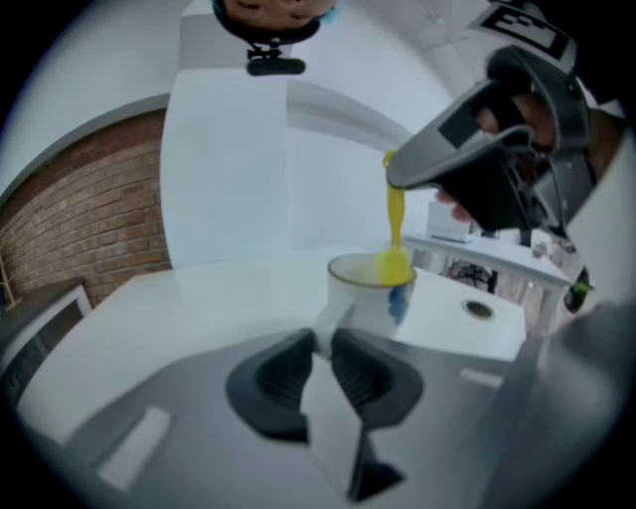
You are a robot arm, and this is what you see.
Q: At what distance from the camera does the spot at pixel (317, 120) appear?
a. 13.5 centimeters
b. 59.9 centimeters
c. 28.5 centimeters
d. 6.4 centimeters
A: b
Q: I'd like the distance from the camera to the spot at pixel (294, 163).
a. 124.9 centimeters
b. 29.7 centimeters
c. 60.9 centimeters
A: c
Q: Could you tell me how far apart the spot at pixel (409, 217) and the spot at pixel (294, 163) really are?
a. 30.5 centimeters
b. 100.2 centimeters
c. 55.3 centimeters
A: b
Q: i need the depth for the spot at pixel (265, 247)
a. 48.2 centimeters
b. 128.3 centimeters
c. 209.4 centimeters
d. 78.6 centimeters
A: a
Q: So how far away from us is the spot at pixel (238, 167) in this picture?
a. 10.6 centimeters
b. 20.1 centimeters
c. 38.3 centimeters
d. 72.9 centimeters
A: c
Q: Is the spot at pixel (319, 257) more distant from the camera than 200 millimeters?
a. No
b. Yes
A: b
